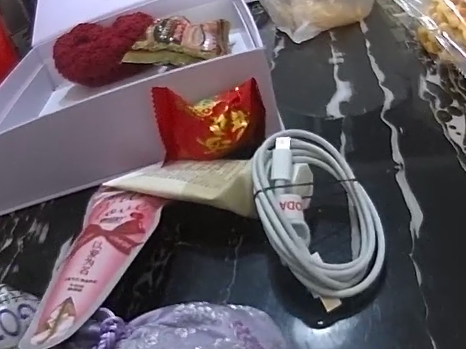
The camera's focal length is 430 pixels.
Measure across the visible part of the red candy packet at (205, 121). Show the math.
Real size: about 5.7 cm
Endpoints: (158, 126), (264, 116)
Size in the image = sqrt((264 - 158)^2 + (126 - 116)^2) = 106 px
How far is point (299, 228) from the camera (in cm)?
16.6
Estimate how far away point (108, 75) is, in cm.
36.3
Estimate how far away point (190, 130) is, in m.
0.215
